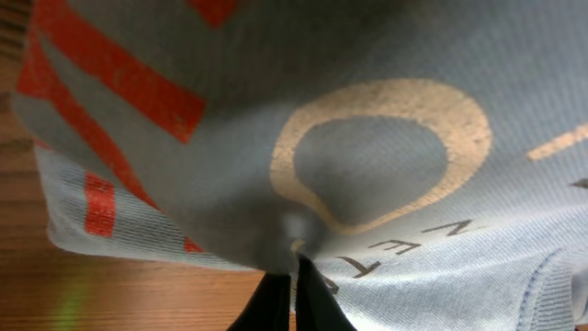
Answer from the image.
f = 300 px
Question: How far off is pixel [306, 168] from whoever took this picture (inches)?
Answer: ~2.5 in

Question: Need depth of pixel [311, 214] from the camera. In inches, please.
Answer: ~2.8 in

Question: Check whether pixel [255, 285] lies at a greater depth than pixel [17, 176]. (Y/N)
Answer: Y

